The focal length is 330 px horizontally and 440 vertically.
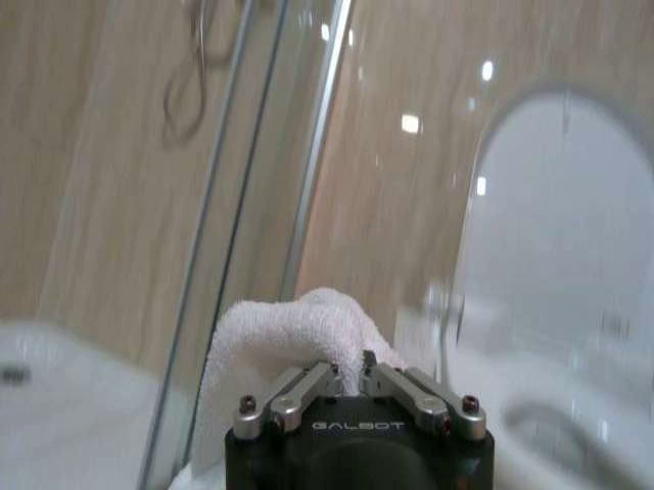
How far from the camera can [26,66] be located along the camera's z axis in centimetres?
95.2

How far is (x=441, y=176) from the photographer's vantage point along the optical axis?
0.957m

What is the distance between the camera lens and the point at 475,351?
1.961 feet

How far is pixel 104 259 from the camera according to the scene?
3.456ft

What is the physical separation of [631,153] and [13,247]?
1614mm

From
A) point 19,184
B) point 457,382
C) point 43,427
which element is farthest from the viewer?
point 19,184

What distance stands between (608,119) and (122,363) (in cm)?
133.5

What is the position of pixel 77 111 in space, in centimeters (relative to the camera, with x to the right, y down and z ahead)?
(-86.1, -35.1, 110.8)

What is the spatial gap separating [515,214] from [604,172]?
200 millimetres

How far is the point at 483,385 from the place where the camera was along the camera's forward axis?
0.559 m

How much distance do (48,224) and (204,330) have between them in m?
0.850

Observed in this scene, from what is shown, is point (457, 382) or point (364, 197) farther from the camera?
point (364, 197)

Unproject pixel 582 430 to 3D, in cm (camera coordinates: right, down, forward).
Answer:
(39.6, 21.4, 51.8)

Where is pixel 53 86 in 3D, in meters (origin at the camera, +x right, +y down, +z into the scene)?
(-0.872, -0.385, 1.027)

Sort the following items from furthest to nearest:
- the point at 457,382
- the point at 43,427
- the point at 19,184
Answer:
the point at 19,184, the point at 43,427, the point at 457,382

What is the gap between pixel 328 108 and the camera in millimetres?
1016

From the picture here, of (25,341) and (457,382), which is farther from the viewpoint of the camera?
(25,341)

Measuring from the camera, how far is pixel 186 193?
3.444ft

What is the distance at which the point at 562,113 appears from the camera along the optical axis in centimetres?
71.4

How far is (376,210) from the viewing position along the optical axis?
0.968 m

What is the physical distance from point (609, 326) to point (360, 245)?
568mm

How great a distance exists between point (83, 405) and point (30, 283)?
443 mm
